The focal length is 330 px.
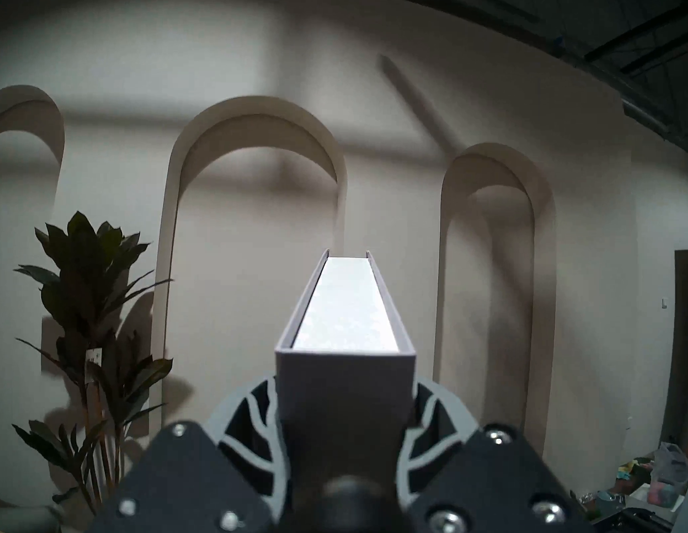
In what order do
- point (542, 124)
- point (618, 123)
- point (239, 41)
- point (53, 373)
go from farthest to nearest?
point (618, 123)
point (542, 124)
point (239, 41)
point (53, 373)

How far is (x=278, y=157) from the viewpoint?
1.649 meters

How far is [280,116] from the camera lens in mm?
1629

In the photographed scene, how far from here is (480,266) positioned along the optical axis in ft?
6.197

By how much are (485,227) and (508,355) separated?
79.0 centimetres

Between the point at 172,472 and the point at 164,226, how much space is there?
151.4 centimetres

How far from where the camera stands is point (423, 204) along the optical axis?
5.288ft

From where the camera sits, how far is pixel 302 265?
5.363ft

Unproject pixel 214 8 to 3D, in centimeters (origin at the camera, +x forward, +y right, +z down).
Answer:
(142.9, -63.8, -127.8)

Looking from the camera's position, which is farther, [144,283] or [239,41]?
[239,41]

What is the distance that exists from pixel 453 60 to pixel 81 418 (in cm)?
256.4

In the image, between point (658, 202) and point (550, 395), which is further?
point (658, 202)

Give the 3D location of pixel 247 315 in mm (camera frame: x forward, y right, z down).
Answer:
(1561, -473, 239)

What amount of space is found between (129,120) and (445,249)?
67.12 inches

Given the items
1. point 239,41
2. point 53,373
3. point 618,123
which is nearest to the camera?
point 53,373

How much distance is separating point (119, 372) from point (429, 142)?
5.793ft

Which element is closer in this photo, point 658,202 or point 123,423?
point 123,423

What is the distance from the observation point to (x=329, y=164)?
1.708 metres

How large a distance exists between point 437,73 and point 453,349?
1.540m

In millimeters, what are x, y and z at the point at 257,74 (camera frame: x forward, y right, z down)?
(1461, -406, -902)

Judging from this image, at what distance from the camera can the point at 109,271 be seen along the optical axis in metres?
1.069

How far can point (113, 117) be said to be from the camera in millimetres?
1292

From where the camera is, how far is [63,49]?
4.051ft
